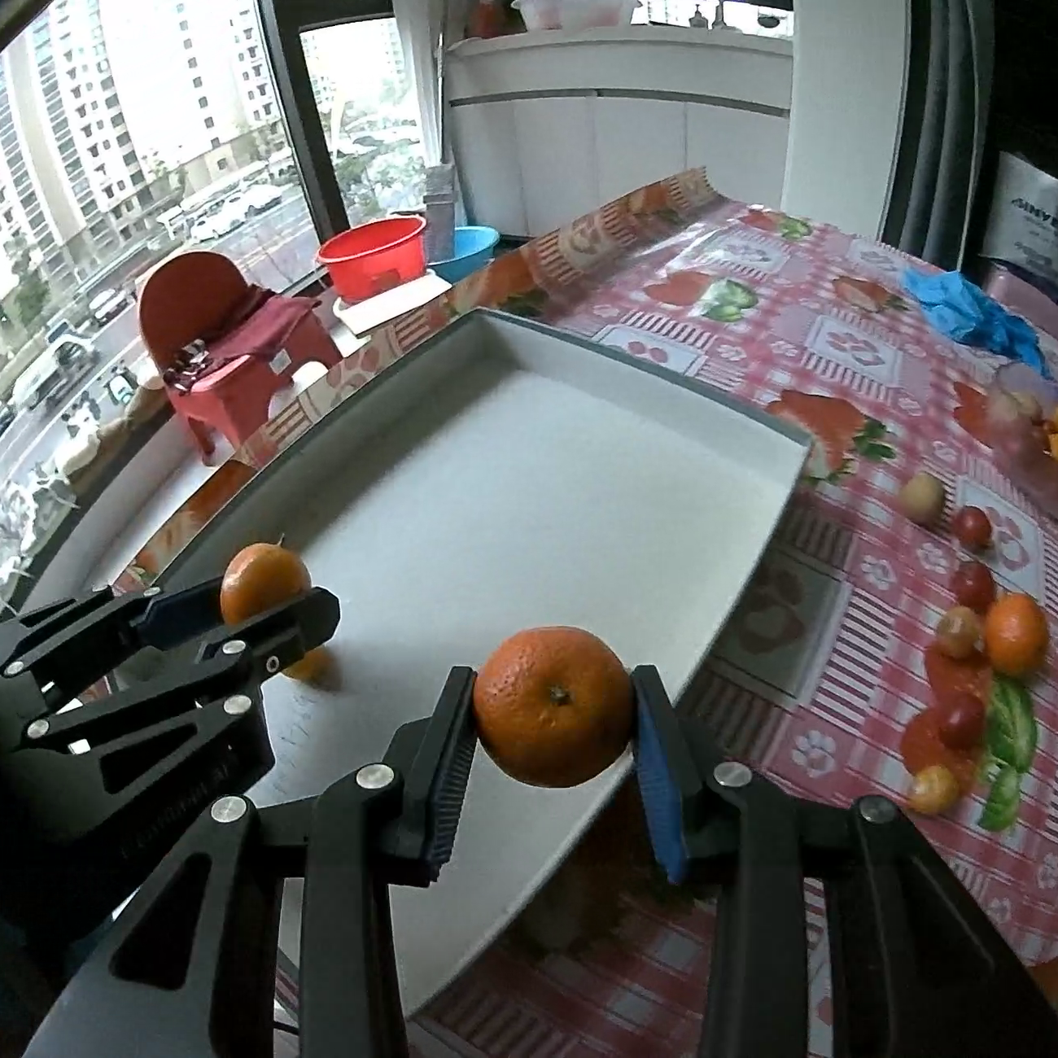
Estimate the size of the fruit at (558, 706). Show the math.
Actual size: about 3.3 cm
Endpoints: (476, 720), (631, 694)
Apparent size = sqrt((631 - 476)^2 + (720 - 694)^2) = 157 px
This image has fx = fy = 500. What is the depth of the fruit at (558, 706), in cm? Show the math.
Distance from the camera = focal length * actual size / apparent size = 500 * 3.3 / 157 = 10.5 cm
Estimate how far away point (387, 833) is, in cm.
6.6
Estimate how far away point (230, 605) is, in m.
0.14
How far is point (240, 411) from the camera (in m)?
0.88
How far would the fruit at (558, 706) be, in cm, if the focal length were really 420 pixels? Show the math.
Distance from the camera = focal length * actual size / apparent size = 420 * 3.3 / 157 = 8.8 cm
